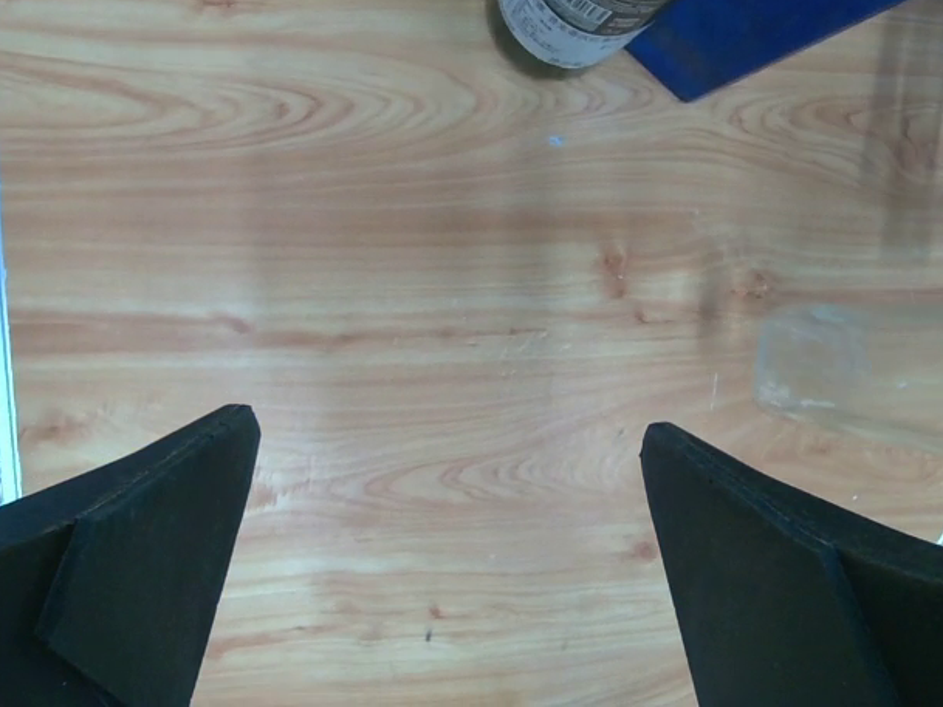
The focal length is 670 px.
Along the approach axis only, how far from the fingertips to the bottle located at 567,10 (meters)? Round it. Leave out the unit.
0.20
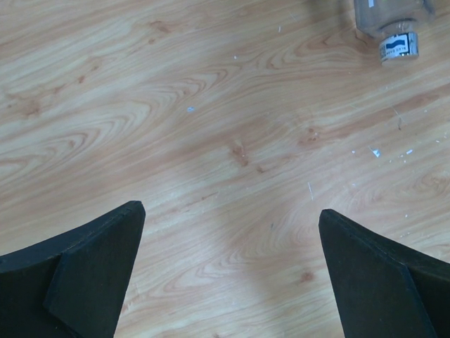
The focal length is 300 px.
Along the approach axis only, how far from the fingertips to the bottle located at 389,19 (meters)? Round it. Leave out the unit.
0.21
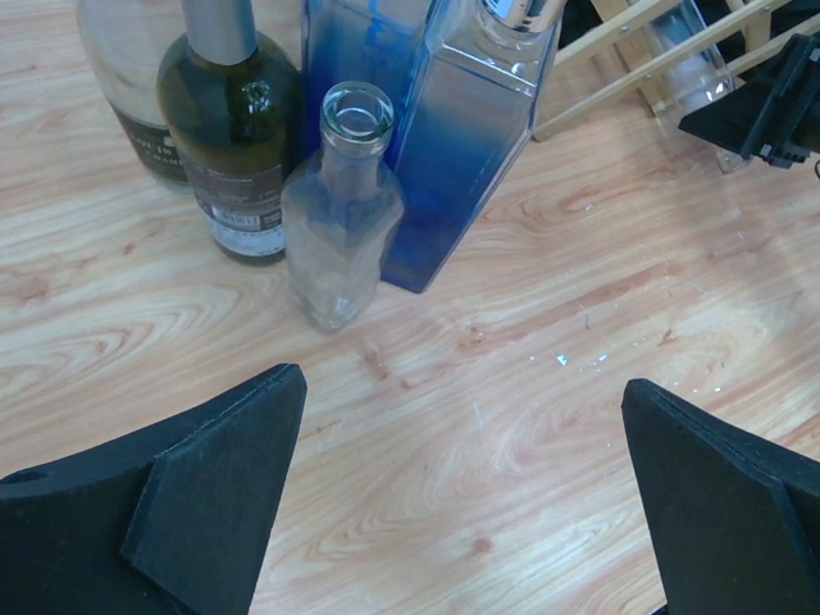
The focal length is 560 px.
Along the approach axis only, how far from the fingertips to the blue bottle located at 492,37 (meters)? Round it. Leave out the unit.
0.15
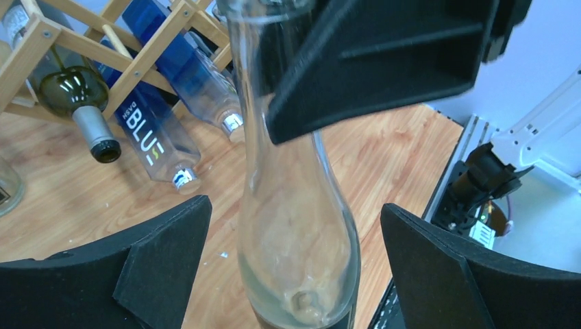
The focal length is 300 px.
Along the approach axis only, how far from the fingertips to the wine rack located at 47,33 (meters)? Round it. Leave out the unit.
0.21
